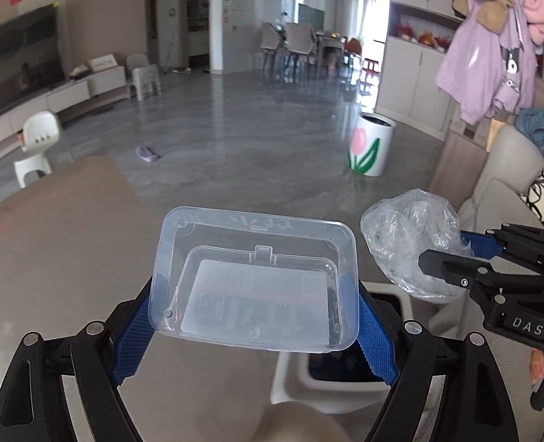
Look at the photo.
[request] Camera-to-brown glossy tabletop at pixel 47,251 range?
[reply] It's about 0.26 meters away.
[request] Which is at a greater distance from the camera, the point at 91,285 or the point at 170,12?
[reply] The point at 170,12 is farther.
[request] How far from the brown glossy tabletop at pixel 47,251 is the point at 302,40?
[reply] The distance is about 3.67 meters.
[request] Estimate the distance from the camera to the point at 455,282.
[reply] 0.12 meters, roughly.
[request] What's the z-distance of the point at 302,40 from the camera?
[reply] Its depth is about 2.78 meters.
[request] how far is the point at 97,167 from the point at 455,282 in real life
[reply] roughly 0.60 meters
